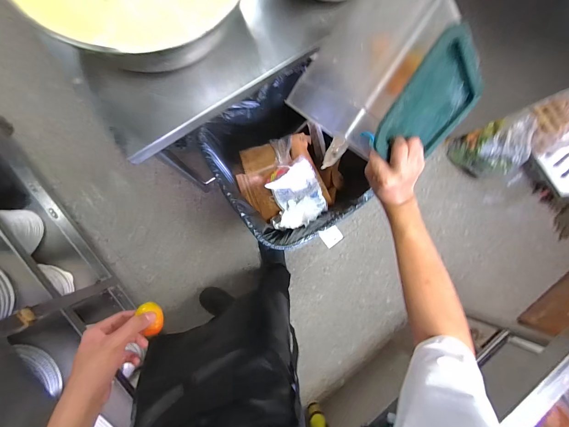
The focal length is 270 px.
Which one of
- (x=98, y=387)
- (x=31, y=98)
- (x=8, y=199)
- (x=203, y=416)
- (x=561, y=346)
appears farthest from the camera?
(x=31, y=98)

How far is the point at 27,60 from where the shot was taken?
1.271 meters

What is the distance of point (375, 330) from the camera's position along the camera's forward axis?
4.607 ft

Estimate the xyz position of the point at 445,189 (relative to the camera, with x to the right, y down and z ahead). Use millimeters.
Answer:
(928, -136, 1532)

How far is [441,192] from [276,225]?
3.892 ft

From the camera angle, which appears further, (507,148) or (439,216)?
(439,216)

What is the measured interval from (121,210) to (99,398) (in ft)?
3.783

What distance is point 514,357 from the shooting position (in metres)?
0.879

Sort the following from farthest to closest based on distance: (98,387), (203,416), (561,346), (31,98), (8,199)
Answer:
(31,98)
(8,199)
(561,346)
(203,416)
(98,387)

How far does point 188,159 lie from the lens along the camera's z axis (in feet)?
4.457

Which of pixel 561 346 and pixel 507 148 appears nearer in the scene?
pixel 561 346

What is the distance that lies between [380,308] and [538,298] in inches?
34.33

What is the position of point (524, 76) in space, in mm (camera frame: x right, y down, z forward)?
(993, -567, 1102)

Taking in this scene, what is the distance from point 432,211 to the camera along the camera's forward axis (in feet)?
5.036

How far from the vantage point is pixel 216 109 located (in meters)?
0.559

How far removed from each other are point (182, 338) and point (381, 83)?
81.1 cm

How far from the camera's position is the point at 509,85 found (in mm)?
1182

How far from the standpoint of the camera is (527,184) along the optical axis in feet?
5.079

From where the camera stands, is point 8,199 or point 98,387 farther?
point 8,199

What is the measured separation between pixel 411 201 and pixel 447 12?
10.98 inches

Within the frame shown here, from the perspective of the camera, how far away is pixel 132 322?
0.378 metres

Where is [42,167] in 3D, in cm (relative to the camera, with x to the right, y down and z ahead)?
(-113.4, -21.6, 124.7)

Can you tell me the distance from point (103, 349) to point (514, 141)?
1694 mm
